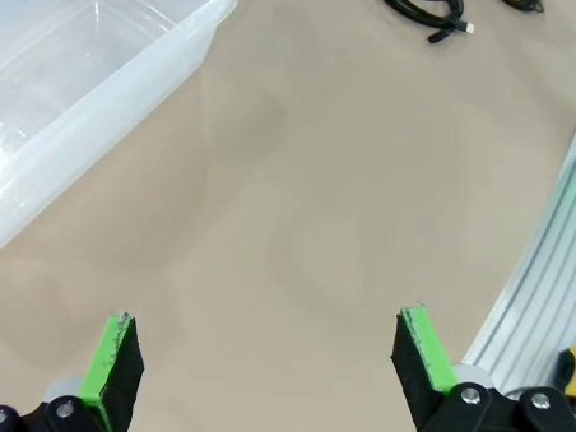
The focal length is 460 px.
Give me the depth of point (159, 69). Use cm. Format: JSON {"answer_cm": 33.7}
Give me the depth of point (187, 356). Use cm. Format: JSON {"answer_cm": 34.4}
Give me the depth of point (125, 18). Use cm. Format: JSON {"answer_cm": 43.4}
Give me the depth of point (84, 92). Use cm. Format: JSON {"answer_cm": 39.2}
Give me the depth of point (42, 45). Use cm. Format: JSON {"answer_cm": 39.7}
